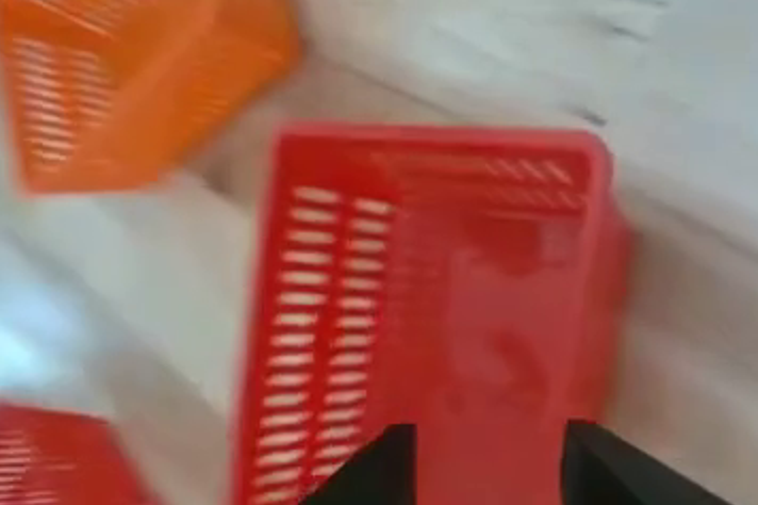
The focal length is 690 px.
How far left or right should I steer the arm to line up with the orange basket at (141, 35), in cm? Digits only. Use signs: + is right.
-16.1
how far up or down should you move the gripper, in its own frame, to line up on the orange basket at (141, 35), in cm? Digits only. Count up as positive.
+7.7
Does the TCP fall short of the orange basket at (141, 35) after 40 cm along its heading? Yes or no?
no
